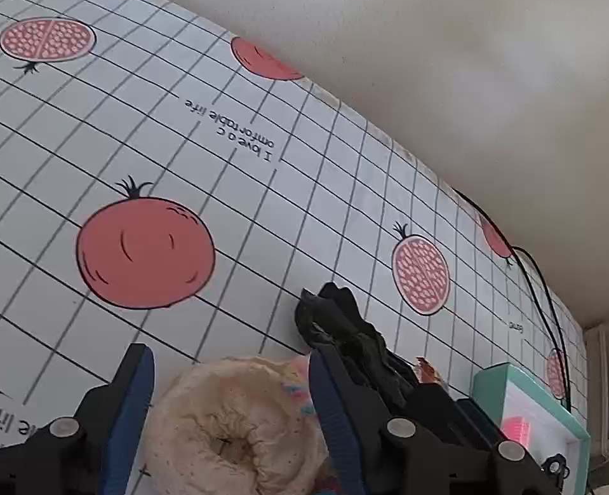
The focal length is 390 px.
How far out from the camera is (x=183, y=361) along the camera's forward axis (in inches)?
6.69

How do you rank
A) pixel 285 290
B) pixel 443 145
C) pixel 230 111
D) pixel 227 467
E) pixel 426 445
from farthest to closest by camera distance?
pixel 443 145
pixel 230 111
pixel 285 290
pixel 227 467
pixel 426 445

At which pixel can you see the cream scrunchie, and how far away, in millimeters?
(230, 447), 149 millimeters

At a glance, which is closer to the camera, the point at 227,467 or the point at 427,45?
the point at 227,467

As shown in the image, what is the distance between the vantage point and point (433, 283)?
0.969ft

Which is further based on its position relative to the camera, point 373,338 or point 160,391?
point 373,338

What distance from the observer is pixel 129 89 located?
22.0cm

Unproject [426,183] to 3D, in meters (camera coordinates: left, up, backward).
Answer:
(-0.116, 0.059, -0.350)

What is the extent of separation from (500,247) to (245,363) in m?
0.340

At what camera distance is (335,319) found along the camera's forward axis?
195 millimetres

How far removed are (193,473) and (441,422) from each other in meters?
0.110

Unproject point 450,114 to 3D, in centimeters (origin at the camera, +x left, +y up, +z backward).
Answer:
(-15.9, 13.7, -37.5)

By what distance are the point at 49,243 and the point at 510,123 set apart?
0.422m

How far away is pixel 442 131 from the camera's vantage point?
1.281 feet

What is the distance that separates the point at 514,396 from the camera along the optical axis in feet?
0.891

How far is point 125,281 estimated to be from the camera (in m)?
0.170

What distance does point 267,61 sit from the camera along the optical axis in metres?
0.306

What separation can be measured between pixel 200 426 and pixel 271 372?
37 mm
